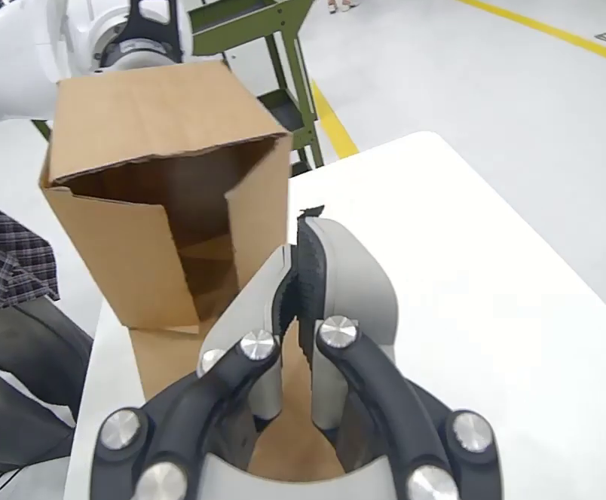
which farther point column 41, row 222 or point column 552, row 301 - Point column 41, row 222
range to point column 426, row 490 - 5 centimeters
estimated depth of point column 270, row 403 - 8 centimeters
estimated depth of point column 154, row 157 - 13 centimeters
